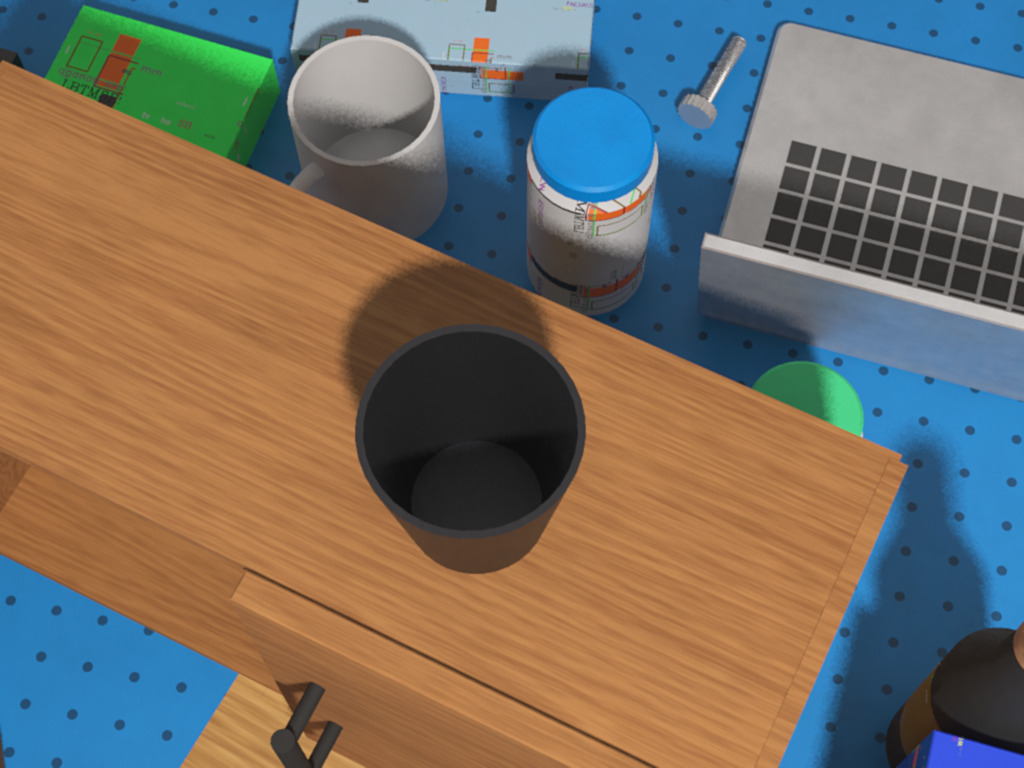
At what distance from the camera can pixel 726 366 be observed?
104.0 cm

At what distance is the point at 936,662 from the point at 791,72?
38.4cm

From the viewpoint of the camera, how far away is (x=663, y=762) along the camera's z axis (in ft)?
2.22

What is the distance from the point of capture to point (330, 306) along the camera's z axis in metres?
0.76

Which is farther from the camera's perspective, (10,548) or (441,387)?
(10,548)

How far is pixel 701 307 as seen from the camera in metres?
1.02

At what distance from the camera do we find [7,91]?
800 mm

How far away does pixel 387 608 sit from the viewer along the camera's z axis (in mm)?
702

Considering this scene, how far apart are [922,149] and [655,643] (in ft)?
1.65

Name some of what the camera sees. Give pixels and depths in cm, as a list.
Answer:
- cup (471, 443): 72.5 cm
- box (169, 81): 107.9 cm

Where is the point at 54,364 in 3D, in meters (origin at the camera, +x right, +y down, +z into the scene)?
(-0.196, -0.008, 0.746)

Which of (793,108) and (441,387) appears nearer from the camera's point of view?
(441,387)

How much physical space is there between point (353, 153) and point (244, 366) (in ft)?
1.24

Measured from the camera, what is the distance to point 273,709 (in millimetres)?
960

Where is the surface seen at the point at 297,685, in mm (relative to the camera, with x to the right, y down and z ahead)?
(-100, 141, 812)

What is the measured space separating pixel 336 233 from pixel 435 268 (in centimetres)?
4.7

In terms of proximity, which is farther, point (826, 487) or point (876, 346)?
point (876, 346)

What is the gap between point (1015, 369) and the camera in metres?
0.94
